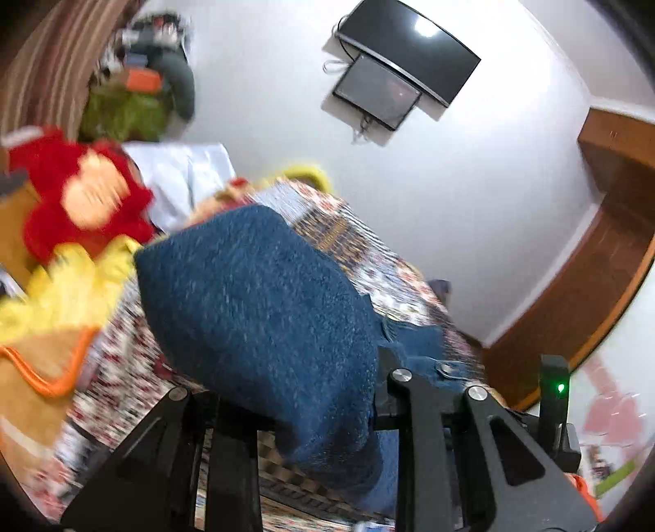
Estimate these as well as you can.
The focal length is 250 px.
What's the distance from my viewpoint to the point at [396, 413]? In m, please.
0.066m
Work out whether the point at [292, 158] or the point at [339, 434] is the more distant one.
The point at [292, 158]
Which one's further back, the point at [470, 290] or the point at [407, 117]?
The point at [470, 290]
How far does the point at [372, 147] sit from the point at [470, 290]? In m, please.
1.332m
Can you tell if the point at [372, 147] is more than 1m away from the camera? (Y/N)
Y
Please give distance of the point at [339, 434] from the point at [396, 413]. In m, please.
0.019m
